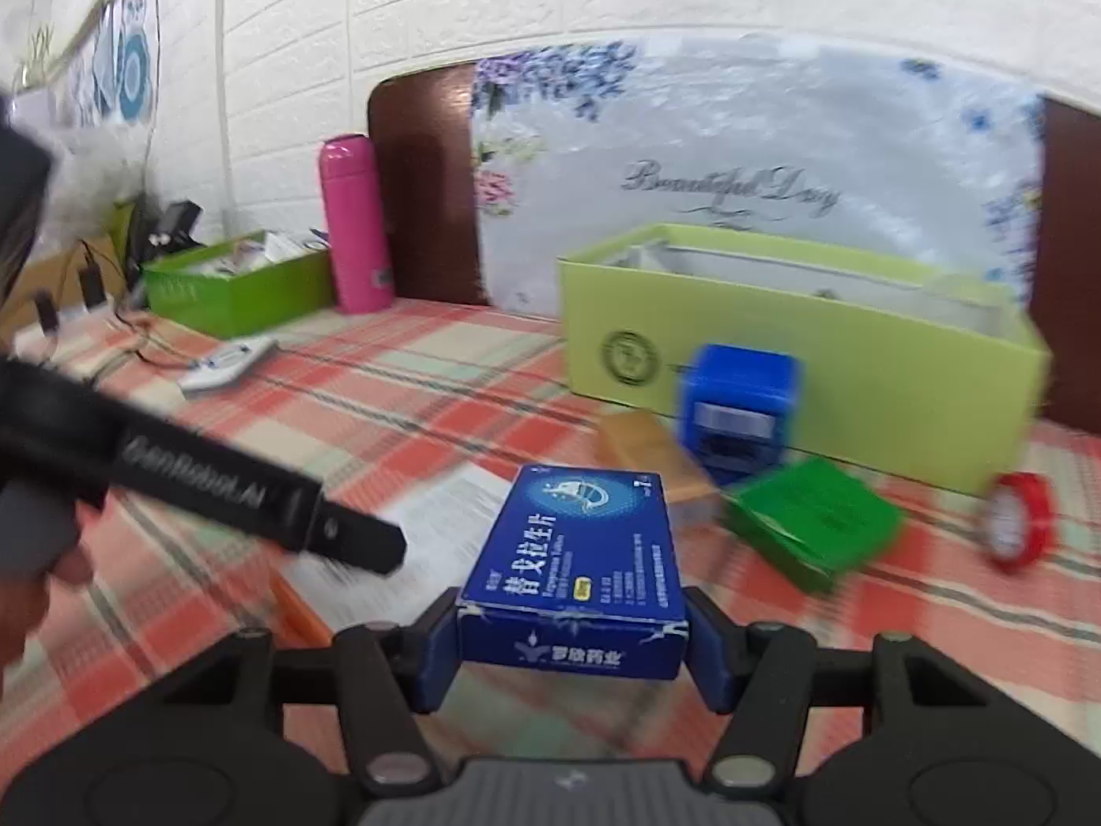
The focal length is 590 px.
Estimate depth: the big light green box at column 904, row 396. In m, please. Answer in JSON.
=> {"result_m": 0.265}
How much is the distance from the big light green box at column 904, row 396 to the red plaid cloth at column 372, row 403 (m)? Answer in JSON.
=> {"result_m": 0.329}
How much jaw opening does the blue medicine box at column 570, row 585 require (m)? Answer in JSON.
=> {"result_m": 0.046}
The red plaid cloth at column 372, row 403 or the green organizer box at column 219, row 307, which one's closer? Answer in JSON.
=> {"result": "red plaid cloth"}
